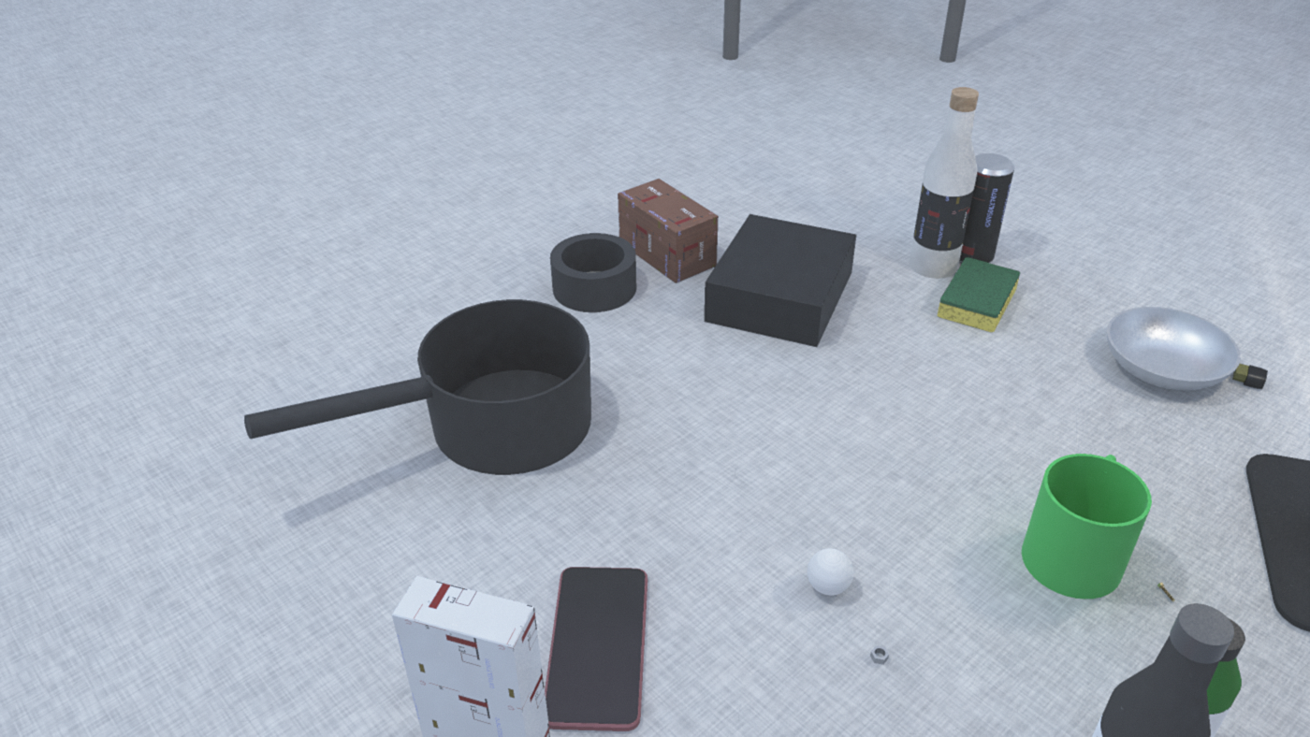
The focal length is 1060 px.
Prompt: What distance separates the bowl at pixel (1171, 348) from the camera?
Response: about 1.188 meters

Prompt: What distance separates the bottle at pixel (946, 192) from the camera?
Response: about 1.236 meters

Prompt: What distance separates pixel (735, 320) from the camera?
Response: about 1.221 meters

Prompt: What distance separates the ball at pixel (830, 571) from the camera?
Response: about 0.897 meters

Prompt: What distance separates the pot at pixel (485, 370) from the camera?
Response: about 1.155 meters

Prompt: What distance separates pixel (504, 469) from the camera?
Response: about 1.037 meters

